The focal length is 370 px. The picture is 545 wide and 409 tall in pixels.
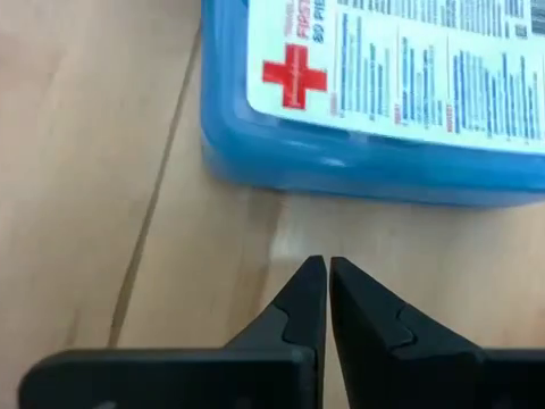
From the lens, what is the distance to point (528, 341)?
6.48 inches

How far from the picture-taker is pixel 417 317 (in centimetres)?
6.6

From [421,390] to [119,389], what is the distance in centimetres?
3.6

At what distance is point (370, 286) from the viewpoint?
0.268ft

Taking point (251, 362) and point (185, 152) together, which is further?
point (185, 152)

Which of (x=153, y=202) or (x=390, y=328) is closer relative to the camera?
(x=390, y=328)

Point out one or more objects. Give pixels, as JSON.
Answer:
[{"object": "blue first-aid box", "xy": [405, 97]}]

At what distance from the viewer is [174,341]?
14.6 centimetres

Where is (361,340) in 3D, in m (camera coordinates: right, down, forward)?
(0.017, 0.027, 0.071)

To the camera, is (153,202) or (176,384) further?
(153,202)

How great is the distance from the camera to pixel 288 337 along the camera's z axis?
0.060 m

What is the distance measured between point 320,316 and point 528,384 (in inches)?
1.55

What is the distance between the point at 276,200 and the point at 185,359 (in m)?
0.126

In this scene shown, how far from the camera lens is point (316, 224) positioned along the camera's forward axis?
160 millimetres

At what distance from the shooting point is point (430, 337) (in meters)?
0.059

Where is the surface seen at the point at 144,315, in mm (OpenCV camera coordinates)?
(-50, 43, 145)

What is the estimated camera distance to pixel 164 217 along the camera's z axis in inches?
6.00
